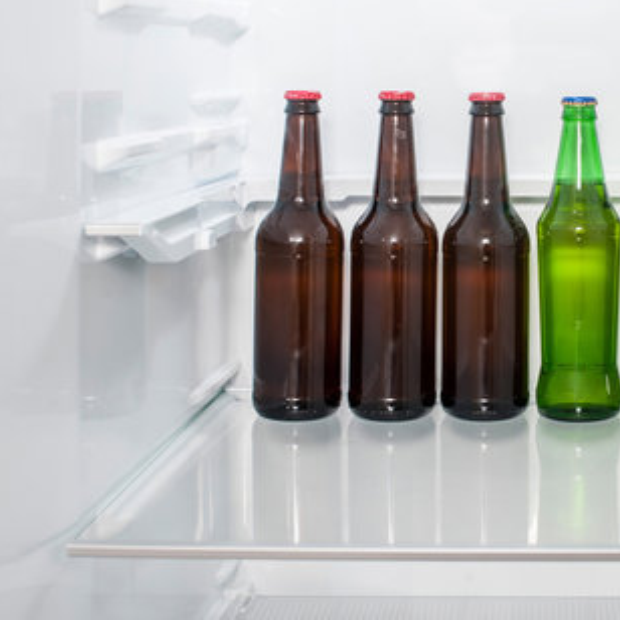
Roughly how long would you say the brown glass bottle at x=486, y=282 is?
0.25 m
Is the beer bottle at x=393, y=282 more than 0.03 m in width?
yes
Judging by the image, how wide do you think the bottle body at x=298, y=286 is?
0.06 m
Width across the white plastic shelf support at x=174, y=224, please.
0.05 m
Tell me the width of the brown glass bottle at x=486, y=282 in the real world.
0.06 m
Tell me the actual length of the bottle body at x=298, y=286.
0.25 m
